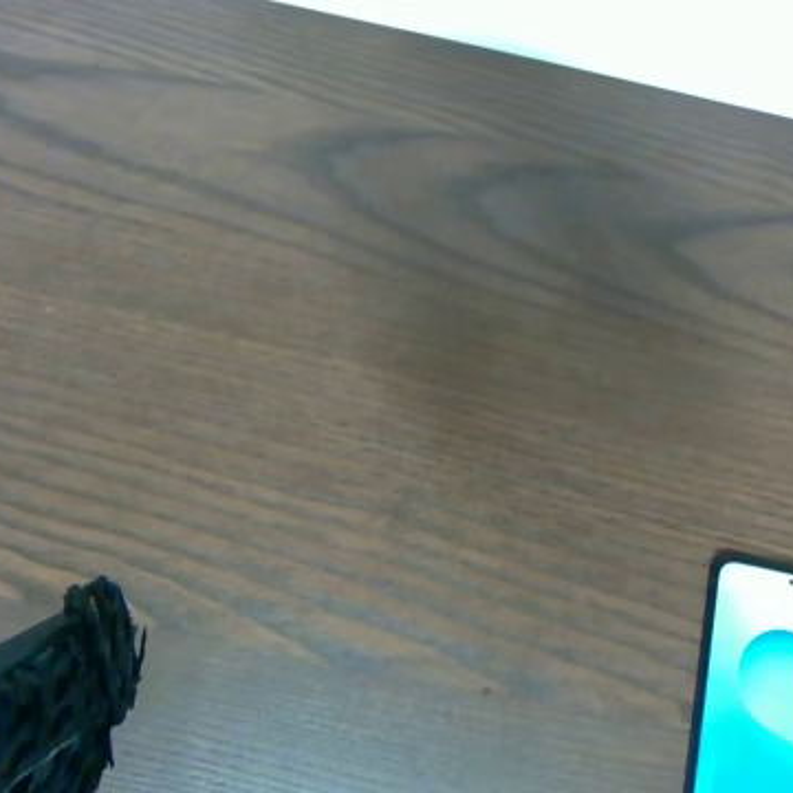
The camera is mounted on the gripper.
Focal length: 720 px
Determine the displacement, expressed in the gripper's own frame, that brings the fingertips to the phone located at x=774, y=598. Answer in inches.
Shift 5.6 in right, 6.4 in down and 7.6 in forward.
